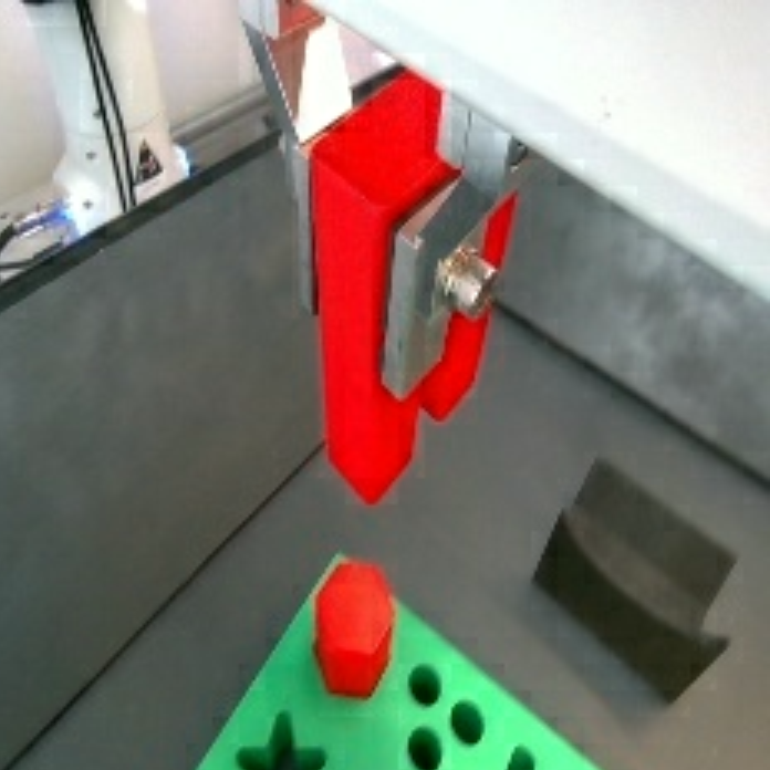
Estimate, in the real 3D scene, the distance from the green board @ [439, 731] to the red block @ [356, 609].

8.4 cm

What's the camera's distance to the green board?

33.3 cm

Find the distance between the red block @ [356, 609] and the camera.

32.1 cm

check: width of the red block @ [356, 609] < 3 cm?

no

